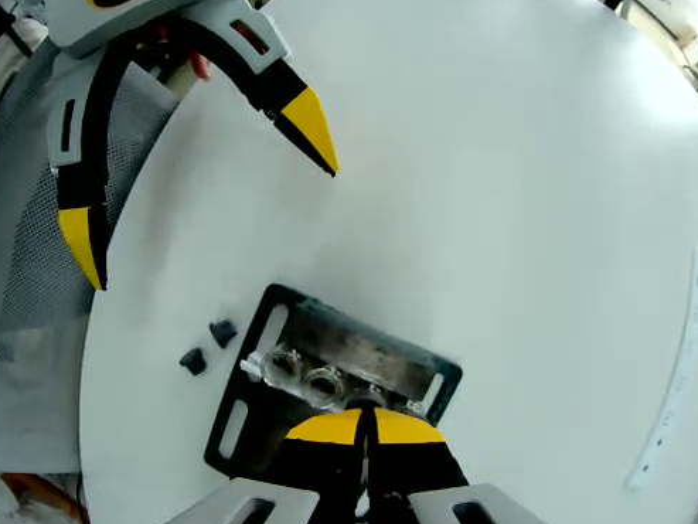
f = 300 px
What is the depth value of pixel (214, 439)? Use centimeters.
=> 18cm
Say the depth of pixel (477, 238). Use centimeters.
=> 19cm
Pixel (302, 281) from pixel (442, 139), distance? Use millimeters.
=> 144mm
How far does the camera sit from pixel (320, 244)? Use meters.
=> 0.20m
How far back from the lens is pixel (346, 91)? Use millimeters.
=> 211mm
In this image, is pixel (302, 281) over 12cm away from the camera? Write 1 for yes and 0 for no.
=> 1
